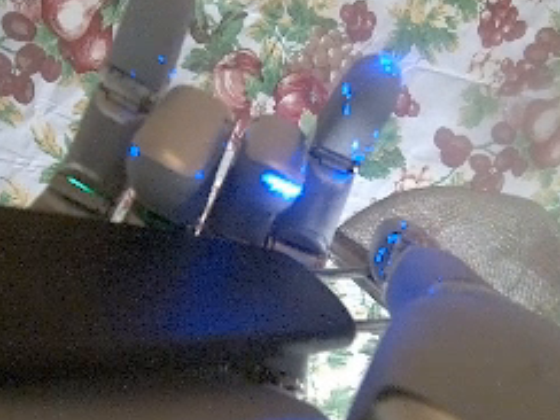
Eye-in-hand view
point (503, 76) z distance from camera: 25.8 in
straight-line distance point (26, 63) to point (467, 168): 21.3 in
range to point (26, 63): 21.8 in
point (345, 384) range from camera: 28.4 in
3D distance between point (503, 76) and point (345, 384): 16.8 in
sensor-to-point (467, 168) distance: 26.6 in
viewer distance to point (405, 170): 26.0 in
